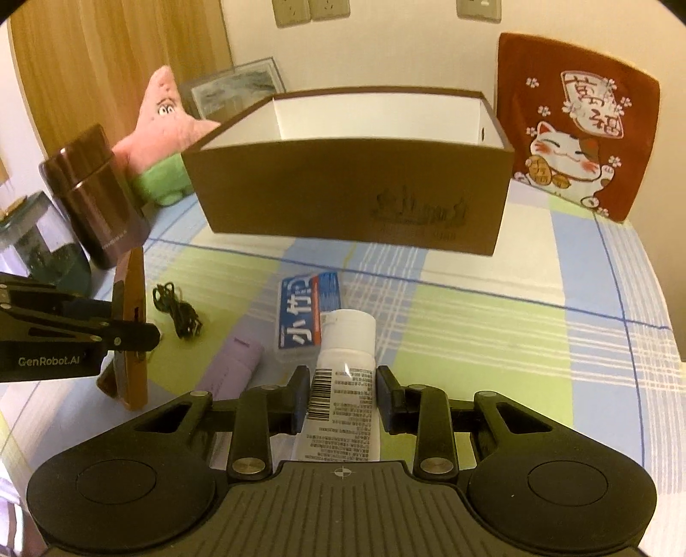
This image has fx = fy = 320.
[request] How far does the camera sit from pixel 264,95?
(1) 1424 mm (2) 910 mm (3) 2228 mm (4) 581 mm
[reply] 4
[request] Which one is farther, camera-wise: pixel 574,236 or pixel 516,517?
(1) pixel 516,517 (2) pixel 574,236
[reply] 2
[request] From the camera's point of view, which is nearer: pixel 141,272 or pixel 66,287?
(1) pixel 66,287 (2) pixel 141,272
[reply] 2
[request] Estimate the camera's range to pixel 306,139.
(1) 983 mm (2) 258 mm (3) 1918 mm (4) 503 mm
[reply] 2
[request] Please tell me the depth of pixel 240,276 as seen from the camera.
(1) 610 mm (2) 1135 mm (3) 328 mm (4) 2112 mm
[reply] 3
